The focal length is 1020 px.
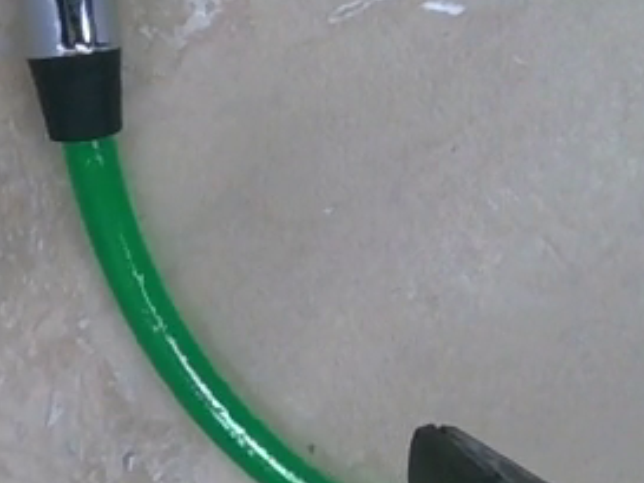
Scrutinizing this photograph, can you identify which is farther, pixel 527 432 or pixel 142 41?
pixel 527 432

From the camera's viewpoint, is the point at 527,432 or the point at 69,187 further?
the point at 527,432

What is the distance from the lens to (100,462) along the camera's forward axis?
257mm

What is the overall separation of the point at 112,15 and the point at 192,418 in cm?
10.4

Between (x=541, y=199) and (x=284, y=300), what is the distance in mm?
68

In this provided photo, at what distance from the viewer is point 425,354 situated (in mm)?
267

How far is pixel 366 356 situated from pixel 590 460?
0.070 meters

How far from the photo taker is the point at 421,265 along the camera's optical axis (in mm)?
260

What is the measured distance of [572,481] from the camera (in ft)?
0.929

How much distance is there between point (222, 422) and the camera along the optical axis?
254 mm

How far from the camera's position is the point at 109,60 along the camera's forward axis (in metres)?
0.218

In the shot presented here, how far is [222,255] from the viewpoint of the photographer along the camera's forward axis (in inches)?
9.85

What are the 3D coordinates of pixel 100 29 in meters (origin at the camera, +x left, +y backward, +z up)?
(0.048, -0.216, 0.046)

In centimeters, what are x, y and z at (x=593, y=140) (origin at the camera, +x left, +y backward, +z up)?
(-6.5, -26.1, 2.5)

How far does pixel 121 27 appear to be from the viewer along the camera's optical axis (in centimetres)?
23.3

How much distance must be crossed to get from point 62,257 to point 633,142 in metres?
0.143

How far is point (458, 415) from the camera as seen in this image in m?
0.272

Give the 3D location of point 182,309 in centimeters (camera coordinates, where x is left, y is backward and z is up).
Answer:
(3.5, -25.1, -1.7)

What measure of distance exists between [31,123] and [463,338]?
0.121 m

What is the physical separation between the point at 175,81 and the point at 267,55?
2.2 centimetres
